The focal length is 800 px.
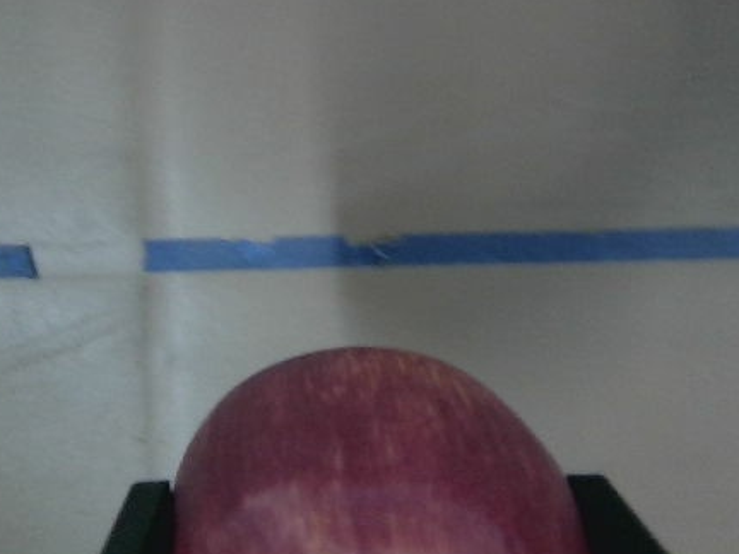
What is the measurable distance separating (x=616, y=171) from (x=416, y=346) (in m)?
0.08

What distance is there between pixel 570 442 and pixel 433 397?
131 mm

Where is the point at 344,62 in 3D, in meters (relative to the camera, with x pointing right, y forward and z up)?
(-0.007, 0.221, 0.060)

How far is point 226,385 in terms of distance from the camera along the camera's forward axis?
0.24m

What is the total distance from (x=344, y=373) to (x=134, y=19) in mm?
128

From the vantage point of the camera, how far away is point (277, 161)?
227 mm

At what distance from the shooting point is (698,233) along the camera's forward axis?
0.24 metres

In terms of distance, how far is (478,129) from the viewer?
0.23 m

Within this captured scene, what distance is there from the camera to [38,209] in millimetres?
226

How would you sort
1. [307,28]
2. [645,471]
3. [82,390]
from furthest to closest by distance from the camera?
[645,471] → [82,390] → [307,28]

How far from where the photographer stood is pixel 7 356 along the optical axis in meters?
0.24

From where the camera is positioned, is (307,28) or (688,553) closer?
(307,28)

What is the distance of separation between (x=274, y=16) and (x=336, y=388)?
12.1 centimetres

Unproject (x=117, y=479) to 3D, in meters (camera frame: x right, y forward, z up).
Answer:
(-0.080, 0.251, -0.064)

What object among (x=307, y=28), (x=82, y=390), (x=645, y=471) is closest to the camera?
(x=307, y=28)

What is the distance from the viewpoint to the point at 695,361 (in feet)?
0.83

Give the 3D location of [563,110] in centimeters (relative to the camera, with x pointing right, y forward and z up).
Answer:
(5.5, 23.0, 4.8)

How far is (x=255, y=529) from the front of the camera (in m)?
0.12

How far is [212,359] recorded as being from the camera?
0.24m

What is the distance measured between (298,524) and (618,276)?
0.15 meters

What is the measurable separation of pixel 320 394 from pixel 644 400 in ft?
0.49

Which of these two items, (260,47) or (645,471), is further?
(645,471)

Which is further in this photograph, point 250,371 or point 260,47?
point 250,371
